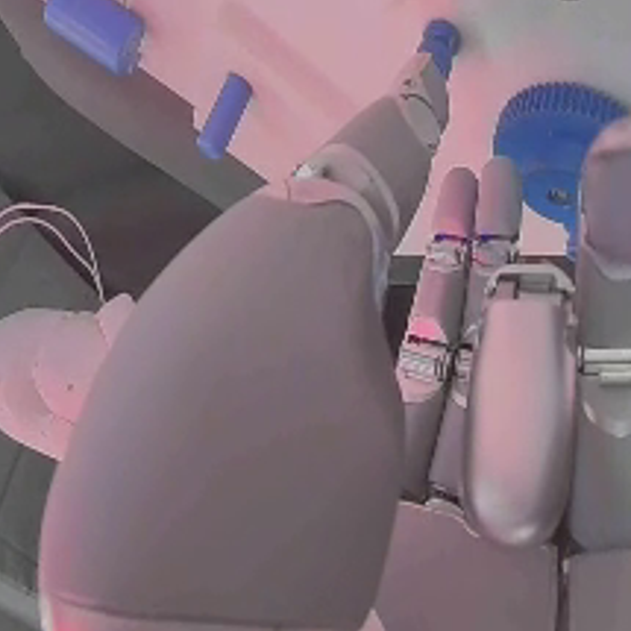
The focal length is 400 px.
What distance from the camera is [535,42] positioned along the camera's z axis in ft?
0.32

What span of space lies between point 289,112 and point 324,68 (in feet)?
0.18

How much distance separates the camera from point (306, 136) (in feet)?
0.75

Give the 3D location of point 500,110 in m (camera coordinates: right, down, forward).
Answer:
(0.068, -0.060, 0.128)

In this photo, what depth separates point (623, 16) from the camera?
74mm

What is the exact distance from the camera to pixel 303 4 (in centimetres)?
13.8

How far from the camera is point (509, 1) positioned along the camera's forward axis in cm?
9.2

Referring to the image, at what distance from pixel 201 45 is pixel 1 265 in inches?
47.24

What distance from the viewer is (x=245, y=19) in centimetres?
16.8

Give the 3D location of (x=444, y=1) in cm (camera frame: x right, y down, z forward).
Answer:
(4.0, -7.9, 10.4)

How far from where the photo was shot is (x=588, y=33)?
8.4cm

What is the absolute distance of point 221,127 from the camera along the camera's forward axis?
0.21 m

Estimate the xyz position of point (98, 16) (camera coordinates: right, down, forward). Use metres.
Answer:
(-0.142, -0.148, 0.204)

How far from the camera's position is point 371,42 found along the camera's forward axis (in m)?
0.14

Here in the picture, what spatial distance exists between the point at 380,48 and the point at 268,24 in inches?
2.27
